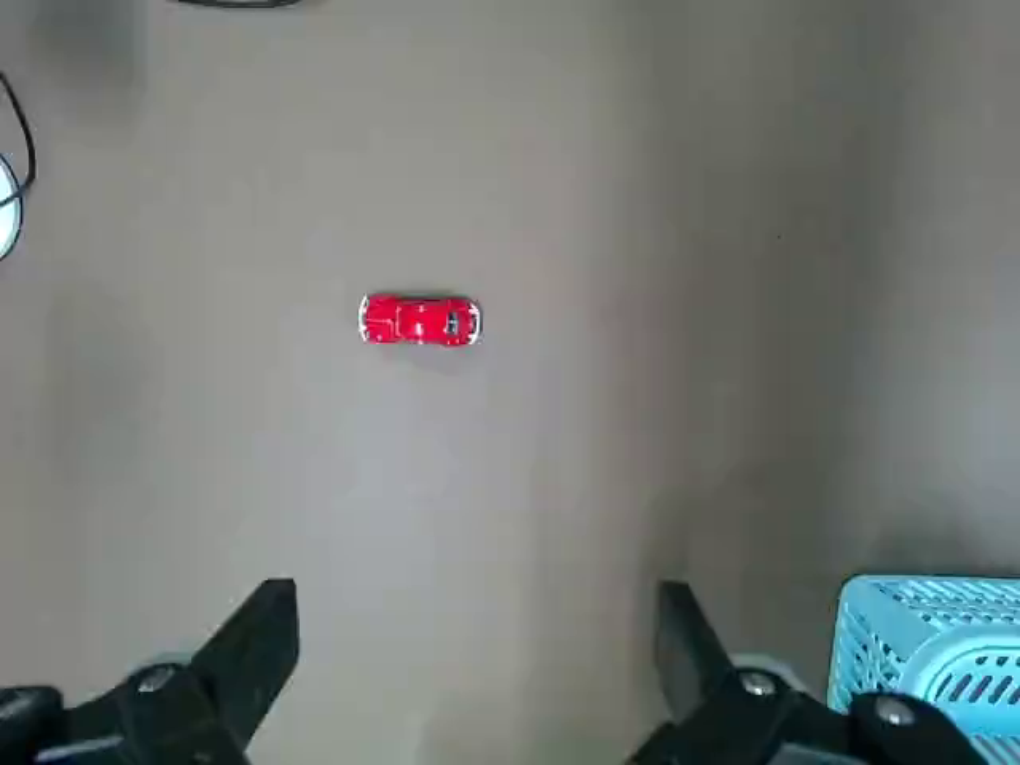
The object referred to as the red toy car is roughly 118 millimeters long.
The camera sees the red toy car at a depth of 586 millimeters.
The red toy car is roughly 45 millimeters across.
